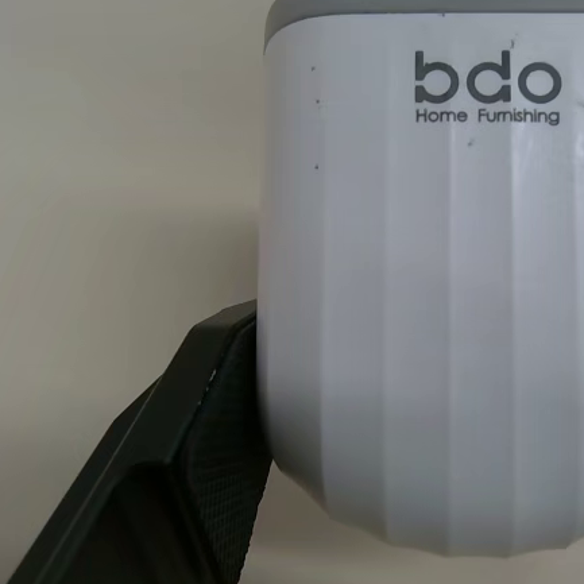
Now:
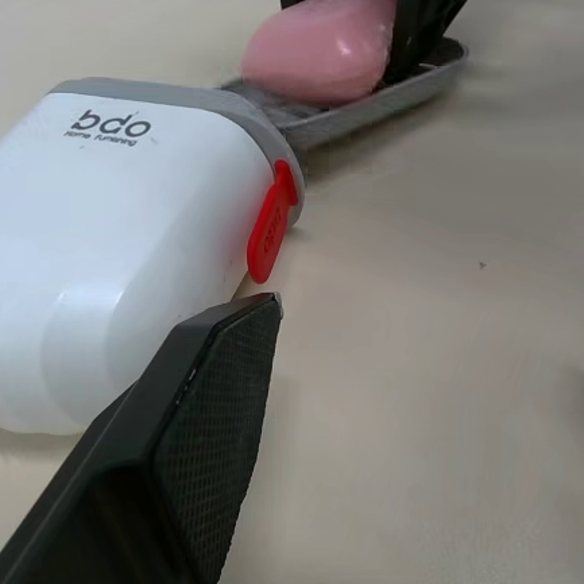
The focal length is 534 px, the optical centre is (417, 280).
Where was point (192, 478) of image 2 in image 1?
on the gripper
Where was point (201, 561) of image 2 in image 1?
on the gripper
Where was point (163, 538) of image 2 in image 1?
on the gripper
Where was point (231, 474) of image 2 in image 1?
on the gripper
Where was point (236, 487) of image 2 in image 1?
on the gripper
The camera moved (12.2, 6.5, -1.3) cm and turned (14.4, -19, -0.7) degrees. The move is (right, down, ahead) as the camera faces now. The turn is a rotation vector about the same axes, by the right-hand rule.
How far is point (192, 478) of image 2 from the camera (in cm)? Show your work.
In image 1: it moves with the camera, so can't triangulate
Depth ≈ 6.4 cm
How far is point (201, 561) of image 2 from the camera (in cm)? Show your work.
In image 1: it moves with the camera, so can't triangulate
Depth ≈ 6.5 cm
